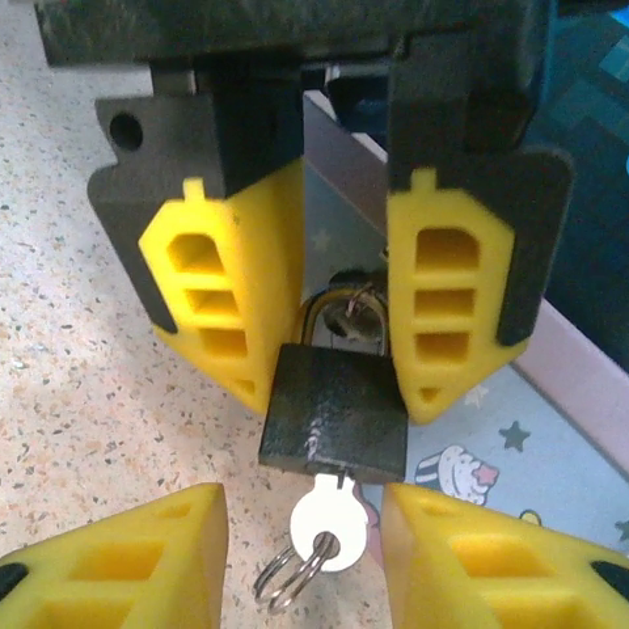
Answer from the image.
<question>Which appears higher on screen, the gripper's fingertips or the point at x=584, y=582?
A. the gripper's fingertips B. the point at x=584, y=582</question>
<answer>A. the gripper's fingertips</answer>
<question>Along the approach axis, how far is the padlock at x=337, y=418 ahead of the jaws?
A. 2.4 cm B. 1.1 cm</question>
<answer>A. 2.4 cm</answer>
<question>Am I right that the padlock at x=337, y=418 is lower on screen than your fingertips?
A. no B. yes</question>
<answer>A. no</answer>
